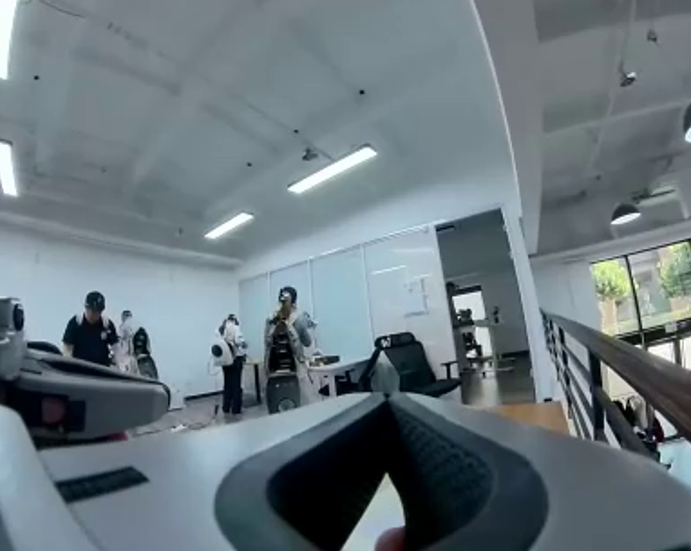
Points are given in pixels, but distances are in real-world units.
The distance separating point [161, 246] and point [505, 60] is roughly 18ft.
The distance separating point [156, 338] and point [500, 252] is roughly 23ft.
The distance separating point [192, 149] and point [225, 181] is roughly 3ft.
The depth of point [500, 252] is 17ft.
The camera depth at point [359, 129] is 10ft.
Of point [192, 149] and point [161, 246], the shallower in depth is point [192, 149].
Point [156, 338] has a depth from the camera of 15ft.
